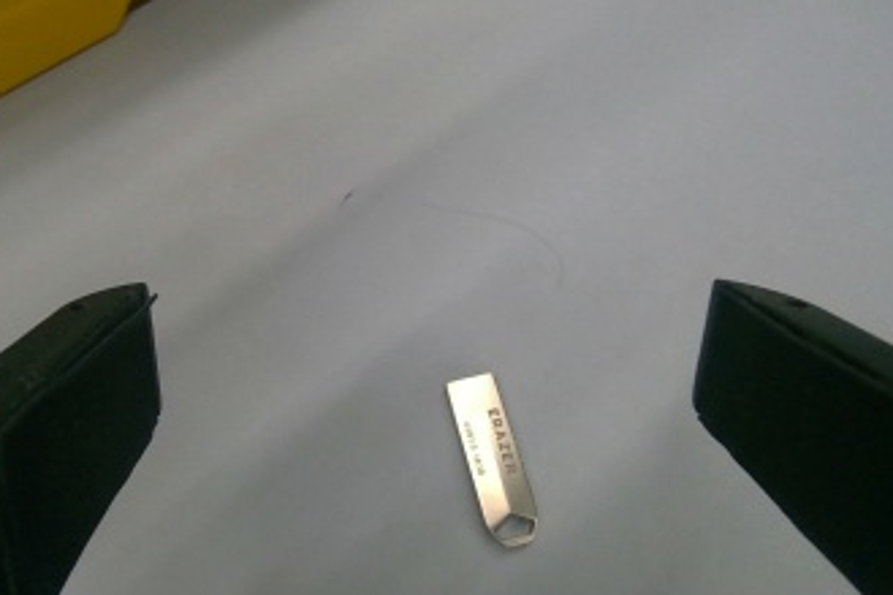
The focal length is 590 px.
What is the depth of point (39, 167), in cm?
18.2
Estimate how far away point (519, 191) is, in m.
0.171
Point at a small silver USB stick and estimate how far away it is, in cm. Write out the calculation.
Position in the image: (492, 460)
Edges: (471, 378), (518, 545)
Apparent size = √((518 − 471)² + (545 − 378)²) = 173 px
Actual size ≈ 3.8 cm
Depth = focal length × actual size ÷ apparent size = 590 × 3.8 ÷ 173 = 13.0 cm
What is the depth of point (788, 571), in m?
0.126
